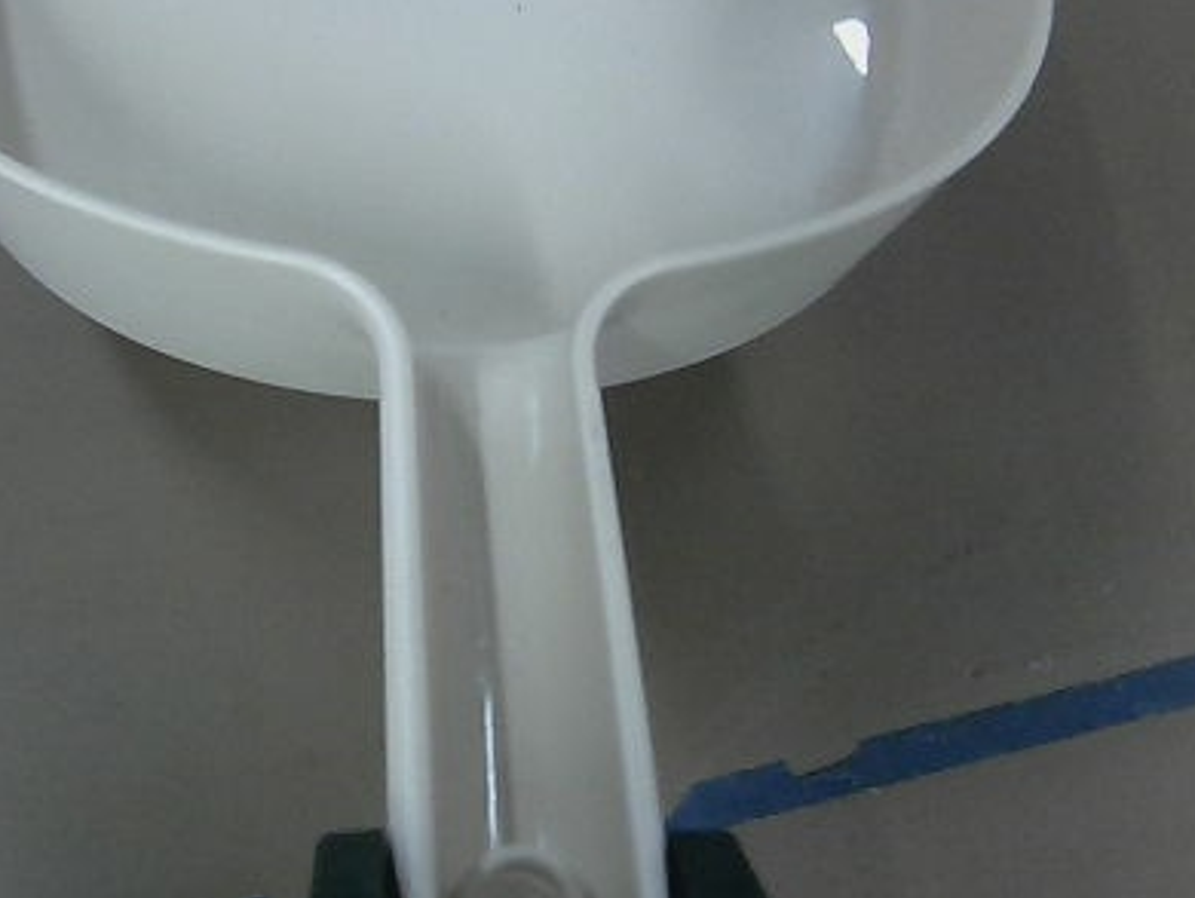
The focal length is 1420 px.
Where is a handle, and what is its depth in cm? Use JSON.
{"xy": [522, 767], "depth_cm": 17.5}
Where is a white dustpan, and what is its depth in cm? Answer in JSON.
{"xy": [467, 114], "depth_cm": 29.4}
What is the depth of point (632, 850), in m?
0.15
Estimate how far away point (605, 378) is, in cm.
20.9
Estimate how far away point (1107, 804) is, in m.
0.30
